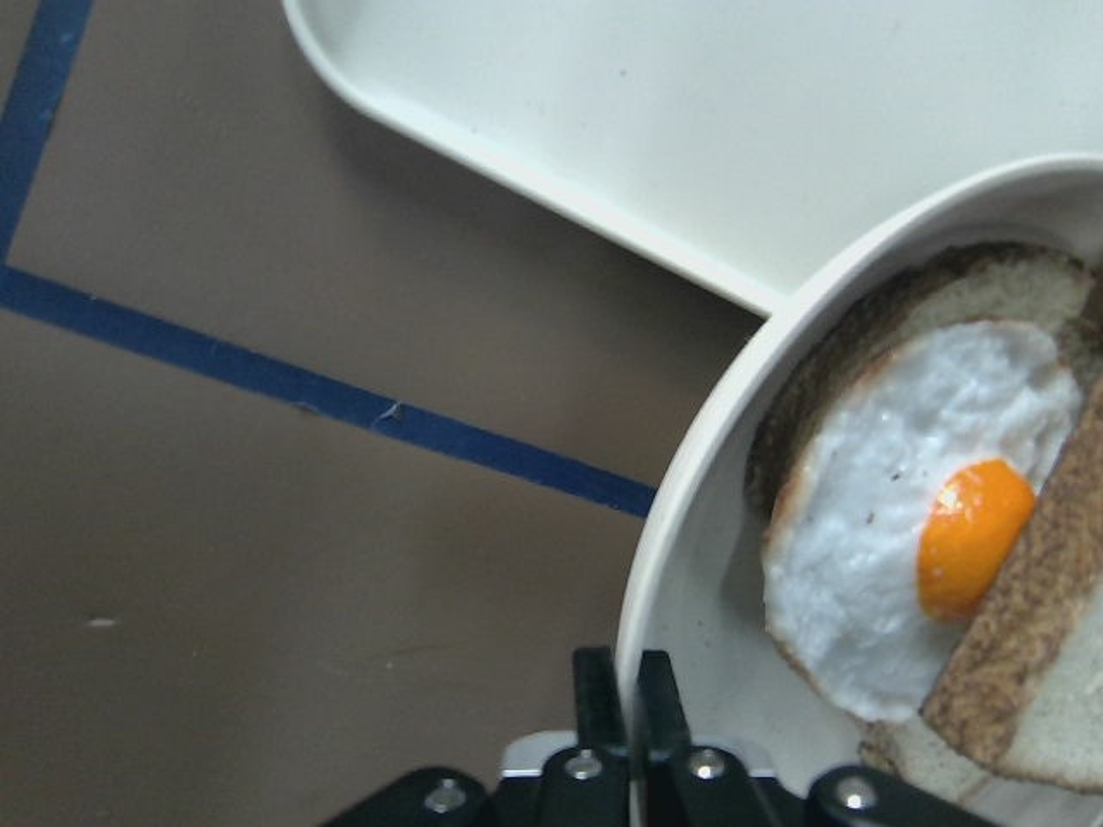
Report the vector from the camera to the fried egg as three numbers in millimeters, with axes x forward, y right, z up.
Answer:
(149, 65, -17)
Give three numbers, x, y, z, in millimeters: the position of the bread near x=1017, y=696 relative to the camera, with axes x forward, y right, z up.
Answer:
(146, 85, -51)
